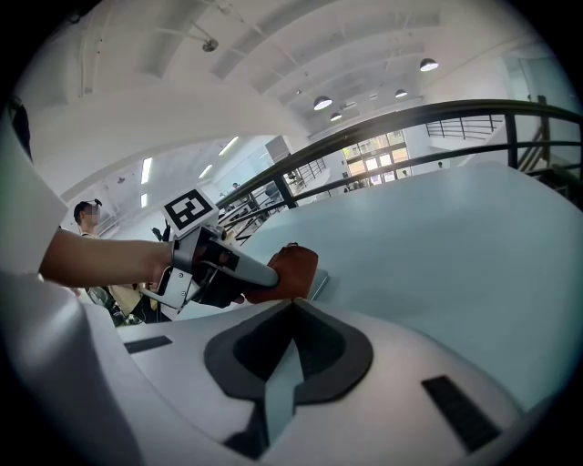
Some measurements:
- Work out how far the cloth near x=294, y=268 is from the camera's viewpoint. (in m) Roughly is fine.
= 0.20
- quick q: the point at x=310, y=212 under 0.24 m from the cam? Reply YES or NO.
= NO
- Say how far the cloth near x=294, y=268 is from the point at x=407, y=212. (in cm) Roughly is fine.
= 31
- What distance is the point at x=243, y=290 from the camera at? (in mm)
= 177
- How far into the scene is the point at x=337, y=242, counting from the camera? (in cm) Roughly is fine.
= 32
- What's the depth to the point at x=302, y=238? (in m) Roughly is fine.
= 0.41
